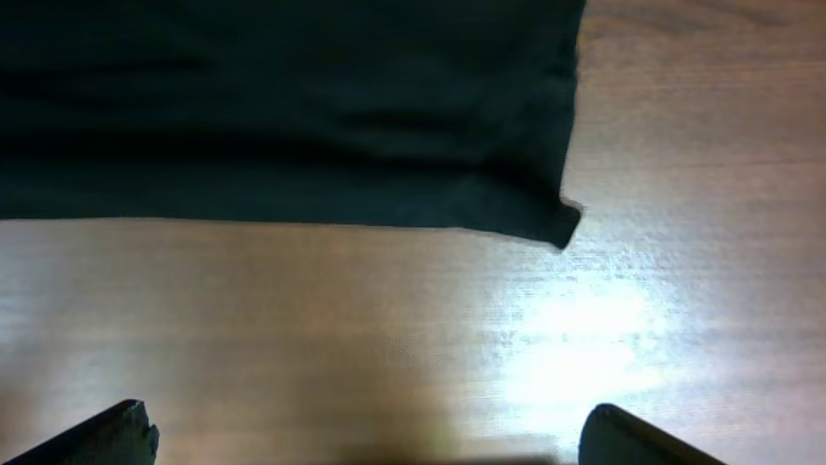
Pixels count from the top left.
the garment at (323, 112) distance from lens = 26.4 cm
tool-frame planar end effector move to the garment = left by 2.5 cm, up by 3.6 cm
